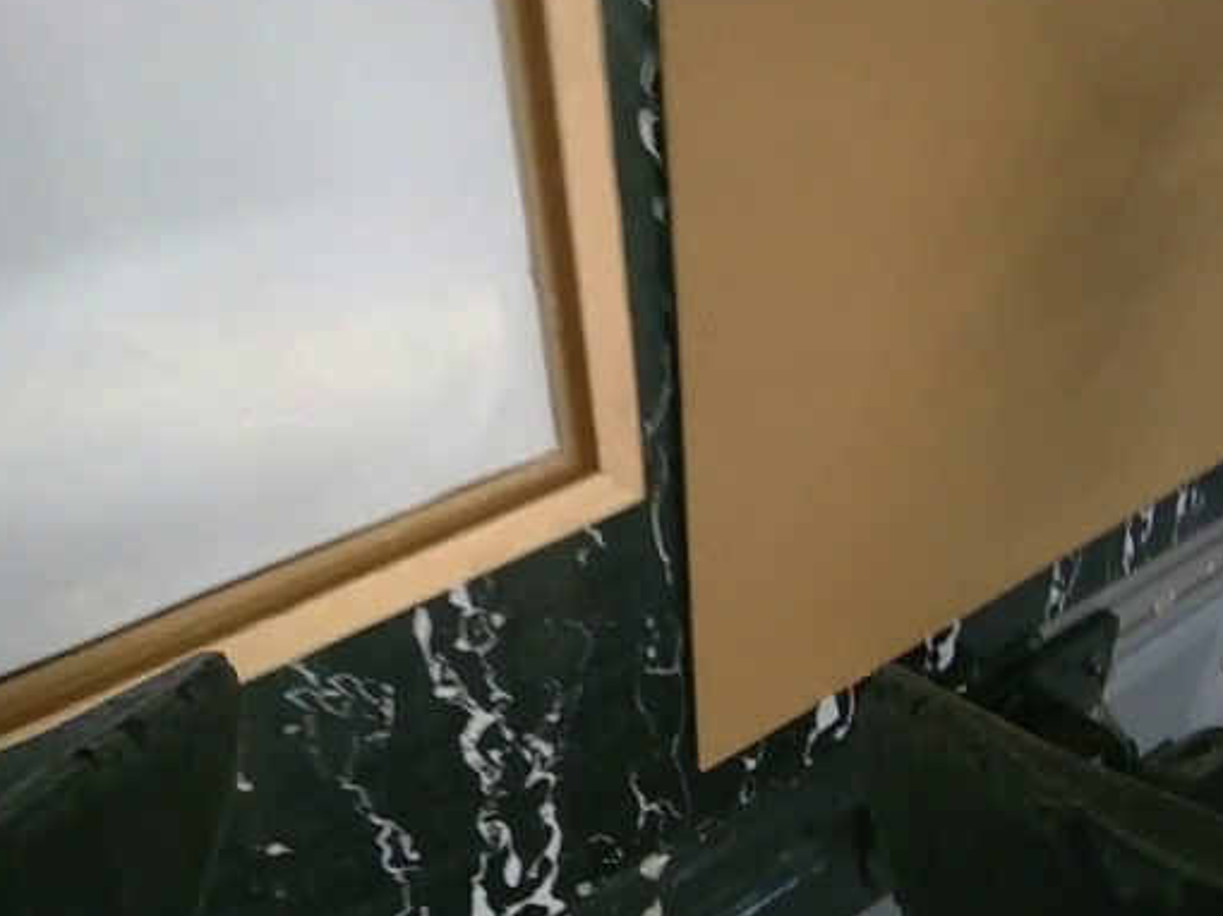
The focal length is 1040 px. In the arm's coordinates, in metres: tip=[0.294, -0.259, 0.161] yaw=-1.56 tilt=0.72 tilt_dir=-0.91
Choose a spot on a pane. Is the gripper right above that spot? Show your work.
Pane: at (56, 320)
Going straight down, the gripper lands at: (222, 408)
Gap right in the image ~ -0.033 m
Gap up in the image ~ 0.026 m
Image right, in the arm's axes = (cos(yaw), sin(yaw)) = (cos(-1.56), sin(-1.56)) = (0.011, -1.000)
Image up, in the arm's axes = (-sin(yaw), cos(yaw)) = (1.000, 0.011)
Move = gap right * image right + gap up * image up = -0.033 * (0.011, -1.000) + 0.026 * (1.000, 0.011) = (0.026, 0.033) m
Goal = tip + move = (0.294, -0.259) + (0.026, 0.033) = (0.320, -0.226) m
Length of the move = sqrt(0.026**2 + 0.033**2) = 0.042 m
Lined up (within 0.02 m)? 0.042 >= 0.02, so no
